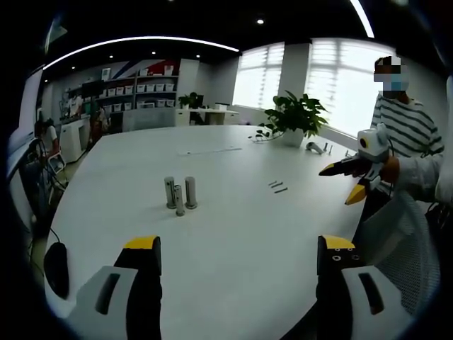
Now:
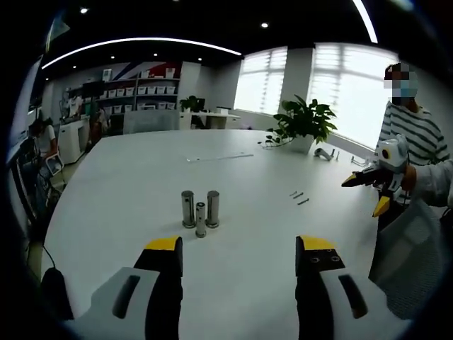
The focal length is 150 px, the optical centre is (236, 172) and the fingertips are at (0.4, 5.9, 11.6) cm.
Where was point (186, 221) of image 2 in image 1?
[169, 203]
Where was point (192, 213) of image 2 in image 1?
[174, 196]
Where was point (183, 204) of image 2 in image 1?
[166, 188]
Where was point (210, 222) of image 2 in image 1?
[189, 204]
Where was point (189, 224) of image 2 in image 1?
[171, 205]
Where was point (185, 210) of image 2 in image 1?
[167, 193]
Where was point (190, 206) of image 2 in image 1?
[172, 189]
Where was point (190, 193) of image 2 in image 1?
[171, 178]
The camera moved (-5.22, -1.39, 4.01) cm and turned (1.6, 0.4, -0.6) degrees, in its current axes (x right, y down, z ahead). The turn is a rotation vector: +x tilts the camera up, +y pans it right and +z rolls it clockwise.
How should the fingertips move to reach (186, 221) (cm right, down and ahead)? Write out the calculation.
In image 1: (169, 203)
Lens distortion: too large to triangulate
Estimated depth ≈ 23.3 cm
Right of the camera ≈ -8.5 cm
Down from the camera ≈ 8.2 cm
Offset = (right, down, depth) − fingertips = (-8.5, 8.2, 23.3) − (0.4, 5.9, 11.6) = (-8.9, 2.3, 11.7) cm
Between the fingers? no
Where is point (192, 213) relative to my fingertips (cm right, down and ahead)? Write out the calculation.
In image 1: (174, 196)
Lens distortion: too large to triangulate
Estimated depth ≈ 23.2 cm
Right of the camera ≈ -7.2 cm
Down from the camera ≈ 6.7 cm
Offset = (right, down, depth) − fingertips = (-7.2, 6.7, 23.2) − (0.4, 5.9, 11.6) = (-7.6, 0.8, 11.6) cm
Between the fingers? no
